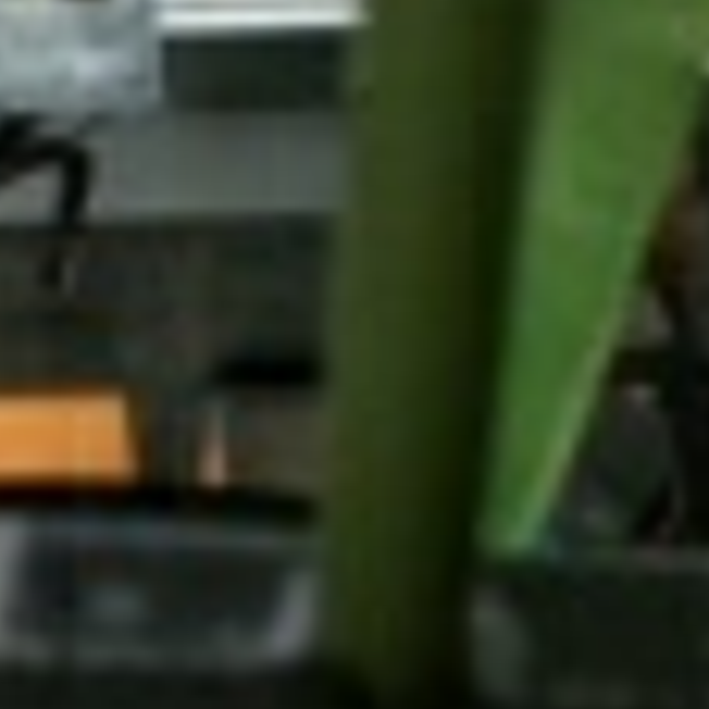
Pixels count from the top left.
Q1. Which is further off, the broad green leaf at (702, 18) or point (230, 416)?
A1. point (230, 416)

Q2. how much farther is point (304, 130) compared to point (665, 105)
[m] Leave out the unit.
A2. 1.62

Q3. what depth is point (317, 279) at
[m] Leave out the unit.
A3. 2.08

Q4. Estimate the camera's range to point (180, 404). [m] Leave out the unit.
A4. 2.21

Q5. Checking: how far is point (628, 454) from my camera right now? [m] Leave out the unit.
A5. 2.02

